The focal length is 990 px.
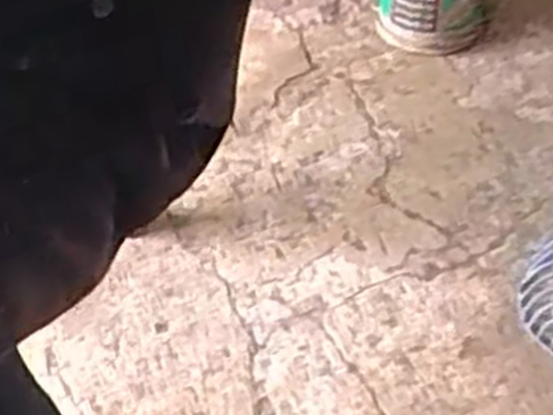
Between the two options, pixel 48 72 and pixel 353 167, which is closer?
pixel 48 72

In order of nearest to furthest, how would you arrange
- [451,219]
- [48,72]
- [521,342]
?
[48,72], [521,342], [451,219]

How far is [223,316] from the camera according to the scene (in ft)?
4.639

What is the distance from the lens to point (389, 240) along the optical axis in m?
1.507

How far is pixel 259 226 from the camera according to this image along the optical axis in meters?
1.540

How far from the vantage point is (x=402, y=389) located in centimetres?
130.7

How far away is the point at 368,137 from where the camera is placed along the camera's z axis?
165.0 centimetres

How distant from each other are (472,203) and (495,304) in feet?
0.683

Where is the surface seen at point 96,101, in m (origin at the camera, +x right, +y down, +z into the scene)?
(-0.047, -0.028, 0.255)

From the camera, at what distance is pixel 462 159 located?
1.600 meters

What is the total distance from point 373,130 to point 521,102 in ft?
0.831

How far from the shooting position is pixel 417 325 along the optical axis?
1.410 meters

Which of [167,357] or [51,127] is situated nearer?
[51,127]

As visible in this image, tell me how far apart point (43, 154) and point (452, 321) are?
120.5 centimetres

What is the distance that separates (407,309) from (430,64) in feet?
1.908

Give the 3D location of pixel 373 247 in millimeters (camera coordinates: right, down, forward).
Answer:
(143, 59, 1500)

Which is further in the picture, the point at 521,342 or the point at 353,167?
the point at 353,167

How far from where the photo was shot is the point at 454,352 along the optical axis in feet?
4.453

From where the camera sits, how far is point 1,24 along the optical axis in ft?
0.774

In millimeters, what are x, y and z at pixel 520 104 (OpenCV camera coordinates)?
(405, -173, 1682)

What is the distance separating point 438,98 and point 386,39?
0.546 feet

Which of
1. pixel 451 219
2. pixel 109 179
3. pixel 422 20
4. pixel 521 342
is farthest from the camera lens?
pixel 422 20

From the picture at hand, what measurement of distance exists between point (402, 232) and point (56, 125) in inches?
50.91
